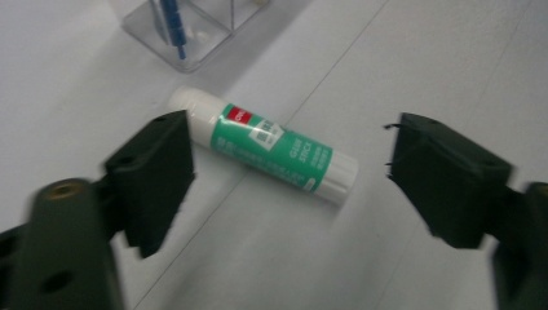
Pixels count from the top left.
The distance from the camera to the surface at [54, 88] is 16 centimeters.
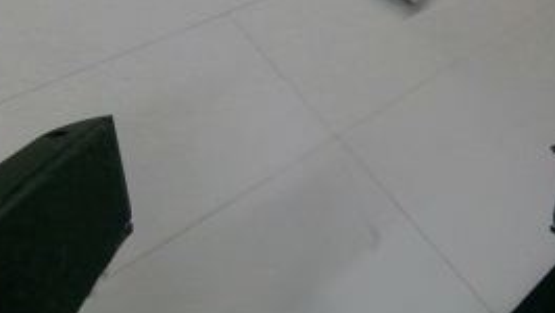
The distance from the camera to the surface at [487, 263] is 19 centimeters.
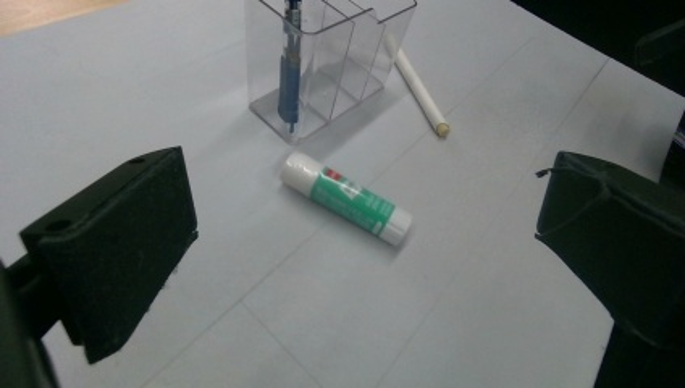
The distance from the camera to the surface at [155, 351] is 19 centimeters.
